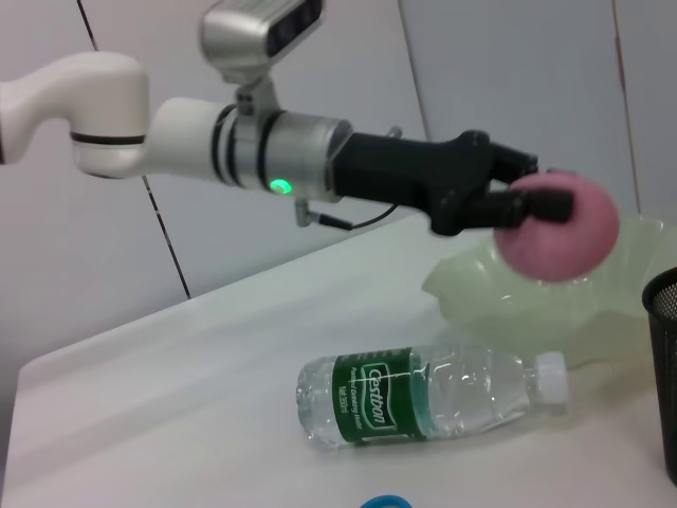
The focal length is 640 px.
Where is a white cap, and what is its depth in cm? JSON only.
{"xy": [551, 365], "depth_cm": 40.4}
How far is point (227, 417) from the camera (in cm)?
53.0
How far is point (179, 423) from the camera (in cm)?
54.1
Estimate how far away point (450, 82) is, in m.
0.850
